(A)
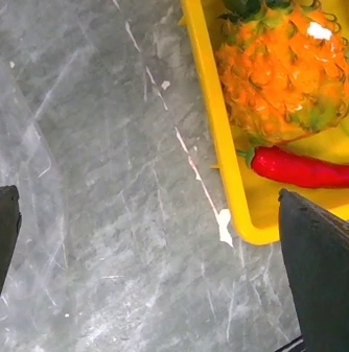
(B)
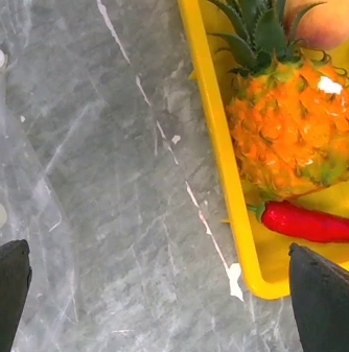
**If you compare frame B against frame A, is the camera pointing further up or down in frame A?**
down

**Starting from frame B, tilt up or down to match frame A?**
down

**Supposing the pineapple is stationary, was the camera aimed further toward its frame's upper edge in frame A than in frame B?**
no

